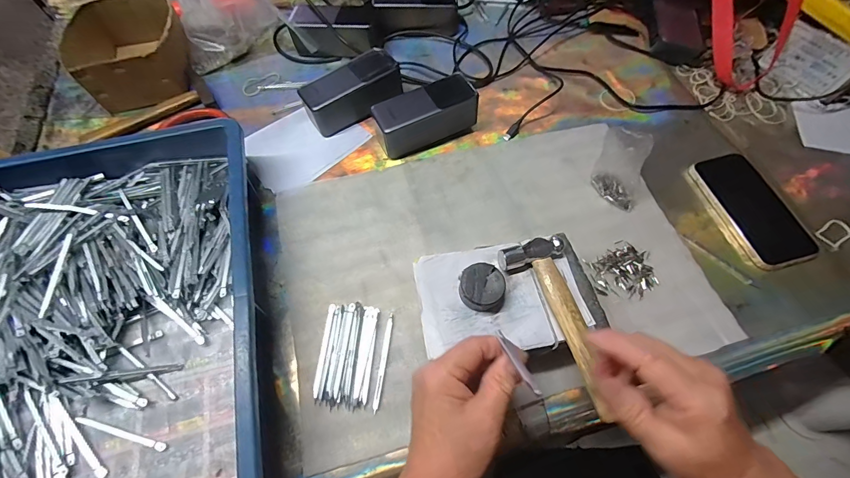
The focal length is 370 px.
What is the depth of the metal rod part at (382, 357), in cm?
36.3
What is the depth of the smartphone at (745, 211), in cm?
44.4
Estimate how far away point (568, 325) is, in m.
0.304
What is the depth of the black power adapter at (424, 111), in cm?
47.8
